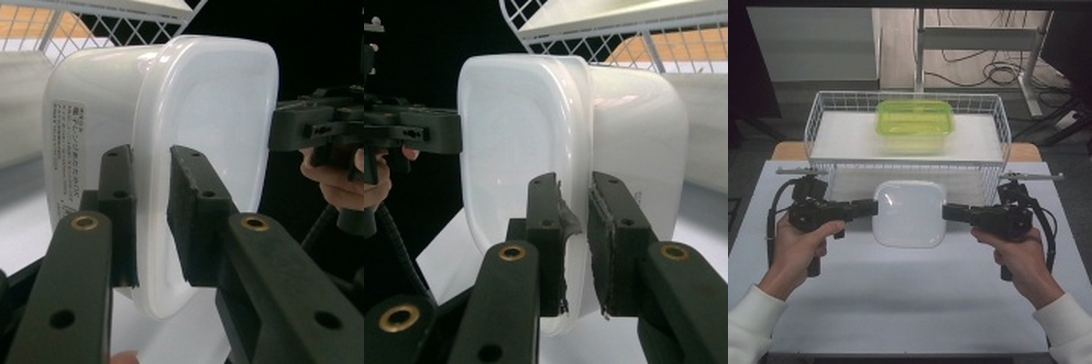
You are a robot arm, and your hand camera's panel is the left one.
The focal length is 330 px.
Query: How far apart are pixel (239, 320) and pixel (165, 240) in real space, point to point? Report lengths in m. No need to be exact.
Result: About 0.07 m
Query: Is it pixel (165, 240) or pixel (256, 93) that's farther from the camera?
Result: Pixel (256, 93)
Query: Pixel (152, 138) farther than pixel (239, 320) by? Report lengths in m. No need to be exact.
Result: About 0.04 m
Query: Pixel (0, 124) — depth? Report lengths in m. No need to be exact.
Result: About 0.33 m
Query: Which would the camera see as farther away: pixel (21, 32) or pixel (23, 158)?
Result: Pixel (21, 32)
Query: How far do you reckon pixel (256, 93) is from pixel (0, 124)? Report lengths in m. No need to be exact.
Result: About 0.27 m
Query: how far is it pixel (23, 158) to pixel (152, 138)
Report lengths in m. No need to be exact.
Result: About 0.27 m
